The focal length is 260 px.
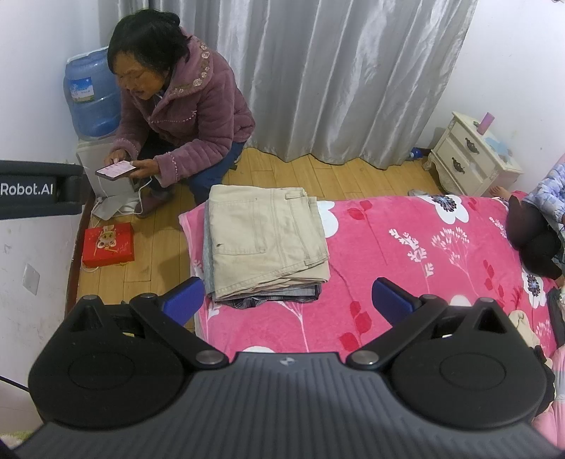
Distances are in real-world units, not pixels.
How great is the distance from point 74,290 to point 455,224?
154.7 centimetres

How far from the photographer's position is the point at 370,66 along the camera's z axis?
1.161 m

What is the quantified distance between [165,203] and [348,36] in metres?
1.219

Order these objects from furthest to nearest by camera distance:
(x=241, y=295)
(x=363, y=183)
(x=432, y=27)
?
(x=363, y=183), (x=432, y=27), (x=241, y=295)

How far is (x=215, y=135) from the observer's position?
0.790 metres

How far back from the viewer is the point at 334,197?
144.3 cm

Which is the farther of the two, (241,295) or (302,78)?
(302,78)

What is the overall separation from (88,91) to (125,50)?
46.7 centimetres

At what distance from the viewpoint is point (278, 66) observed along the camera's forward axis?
1144 millimetres

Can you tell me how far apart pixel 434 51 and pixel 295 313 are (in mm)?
1517

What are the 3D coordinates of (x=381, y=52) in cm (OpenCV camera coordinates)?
(48.1, -87.6, 109.9)

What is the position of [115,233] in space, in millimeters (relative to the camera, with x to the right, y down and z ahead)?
(-767, 56, 987)

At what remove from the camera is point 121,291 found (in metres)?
0.903

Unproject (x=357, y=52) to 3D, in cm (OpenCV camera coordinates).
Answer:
(34.0, -83.9, 108.7)

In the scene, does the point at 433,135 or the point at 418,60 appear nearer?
the point at 418,60

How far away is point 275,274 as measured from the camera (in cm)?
48.0

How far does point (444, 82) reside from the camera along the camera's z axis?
1.285 meters

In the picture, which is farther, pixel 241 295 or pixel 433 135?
pixel 433 135

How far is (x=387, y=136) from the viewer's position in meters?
1.529

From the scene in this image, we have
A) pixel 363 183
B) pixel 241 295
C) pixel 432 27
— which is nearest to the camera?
pixel 241 295

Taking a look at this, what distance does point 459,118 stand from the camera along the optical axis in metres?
1.388

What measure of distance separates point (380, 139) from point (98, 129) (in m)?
1.567

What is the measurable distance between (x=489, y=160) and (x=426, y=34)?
2.689 ft
